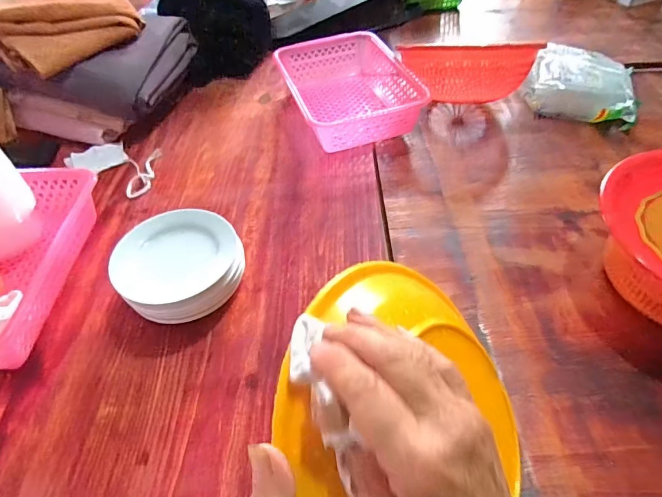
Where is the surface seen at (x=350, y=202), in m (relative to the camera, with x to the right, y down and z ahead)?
(0.031, -0.072, 0.672)

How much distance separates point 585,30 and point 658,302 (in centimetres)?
87.1

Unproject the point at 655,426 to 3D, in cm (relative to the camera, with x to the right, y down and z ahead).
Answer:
(32.8, 17.9, 43.6)

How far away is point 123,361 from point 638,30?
129.7 centimetres

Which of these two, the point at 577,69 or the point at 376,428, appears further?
the point at 577,69

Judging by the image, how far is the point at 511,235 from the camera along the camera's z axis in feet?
2.076

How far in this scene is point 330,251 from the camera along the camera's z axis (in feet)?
1.970

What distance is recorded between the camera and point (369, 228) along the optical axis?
631mm

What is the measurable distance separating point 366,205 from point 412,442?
50.5 centimetres

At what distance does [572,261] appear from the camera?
1.874 feet

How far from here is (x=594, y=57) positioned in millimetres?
845

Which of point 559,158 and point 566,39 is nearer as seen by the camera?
point 559,158

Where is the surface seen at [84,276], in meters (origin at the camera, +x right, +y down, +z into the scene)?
(-0.333, 0.037, 0.582)

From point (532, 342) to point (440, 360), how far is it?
32.2 cm

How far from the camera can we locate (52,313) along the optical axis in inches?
21.41

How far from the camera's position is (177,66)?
2.745 feet

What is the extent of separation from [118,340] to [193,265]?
5.08 inches

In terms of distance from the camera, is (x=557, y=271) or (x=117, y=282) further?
(x=557, y=271)

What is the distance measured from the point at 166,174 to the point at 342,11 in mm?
608

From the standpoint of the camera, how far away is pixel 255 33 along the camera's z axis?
3.104 ft

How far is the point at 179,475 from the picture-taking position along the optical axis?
0.422 m

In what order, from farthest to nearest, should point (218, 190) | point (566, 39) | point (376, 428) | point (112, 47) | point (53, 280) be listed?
point (566, 39), point (112, 47), point (218, 190), point (53, 280), point (376, 428)

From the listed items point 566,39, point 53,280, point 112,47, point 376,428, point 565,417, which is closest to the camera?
point 376,428
